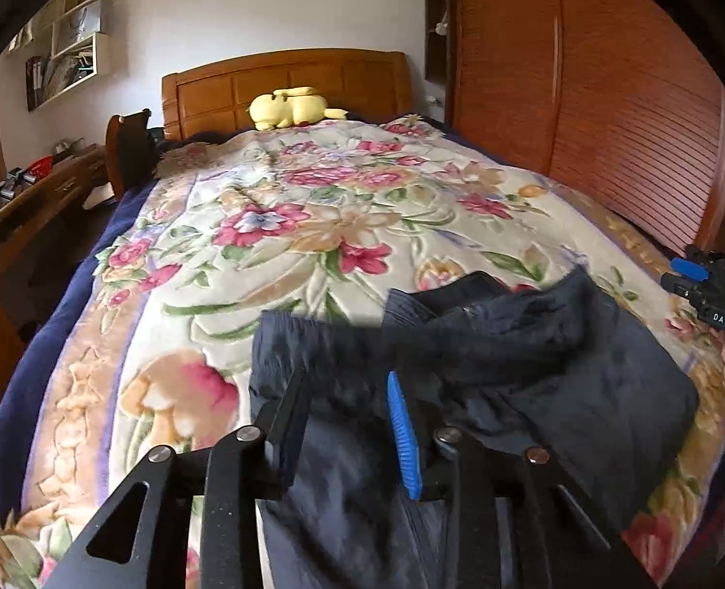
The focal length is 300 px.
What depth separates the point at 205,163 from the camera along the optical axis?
97.6 cm

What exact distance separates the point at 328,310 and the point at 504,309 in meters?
0.208

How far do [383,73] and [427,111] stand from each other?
367 mm

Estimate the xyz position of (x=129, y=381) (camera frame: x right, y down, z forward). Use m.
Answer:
(-0.276, 0.101, 0.268)

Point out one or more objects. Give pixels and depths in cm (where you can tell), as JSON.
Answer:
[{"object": "wooden headboard", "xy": [284, 84], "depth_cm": 122.2}, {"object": "floral bedspread", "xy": [308, 211], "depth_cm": 60.3}, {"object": "dark navy garment", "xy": [527, 367], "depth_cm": 25.7}, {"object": "yellow plush toy", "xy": [294, 108], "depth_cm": 114.9}, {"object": "wooden wardrobe", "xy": [600, 104]}]

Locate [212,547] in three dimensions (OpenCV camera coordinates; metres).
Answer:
(-0.028, 0.048, 0.036)

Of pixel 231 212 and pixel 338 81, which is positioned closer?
pixel 231 212

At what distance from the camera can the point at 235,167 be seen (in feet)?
2.938

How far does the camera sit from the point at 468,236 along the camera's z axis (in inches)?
20.70

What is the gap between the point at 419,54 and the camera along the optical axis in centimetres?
136.8

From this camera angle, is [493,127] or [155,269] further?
[493,127]

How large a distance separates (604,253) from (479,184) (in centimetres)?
37.9

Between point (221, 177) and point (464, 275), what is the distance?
792mm

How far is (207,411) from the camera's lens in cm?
25.3

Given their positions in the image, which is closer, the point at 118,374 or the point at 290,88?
the point at 118,374

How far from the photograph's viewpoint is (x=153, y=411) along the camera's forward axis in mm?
243

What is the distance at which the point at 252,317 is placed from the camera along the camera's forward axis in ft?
1.177

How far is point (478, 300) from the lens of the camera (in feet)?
1.218
